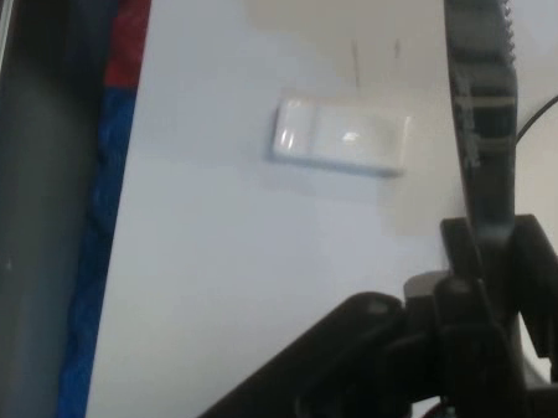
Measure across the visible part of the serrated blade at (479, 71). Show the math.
Actual span ≈ 1.3 cm
Opposite edges: (449, 74), (513, 68)
Apparent span = sqrt((513 - 449)^2 + (74 - 68)^2) = 64 px
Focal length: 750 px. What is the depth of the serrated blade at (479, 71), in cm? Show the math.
Depth = focal length * actual span / apparent span = 750 * 1.3 / 64 = 15.2 cm
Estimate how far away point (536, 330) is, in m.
0.152
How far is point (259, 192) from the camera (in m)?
0.422
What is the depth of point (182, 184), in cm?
42.8
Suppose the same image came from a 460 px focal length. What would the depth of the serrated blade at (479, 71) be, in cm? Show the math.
Depth = focal length * actual span / apparent span = 460 * 1.3 / 64 = 9.3 cm
